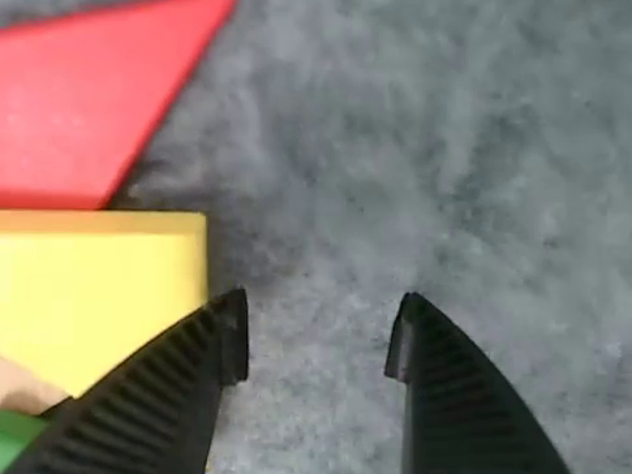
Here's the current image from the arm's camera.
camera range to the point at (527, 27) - 107 mm.
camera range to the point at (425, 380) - 101 mm.
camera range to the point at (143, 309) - 120 mm.
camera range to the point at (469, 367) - 105 mm.
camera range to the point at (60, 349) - 125 mm.
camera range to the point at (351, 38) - 107 mm.
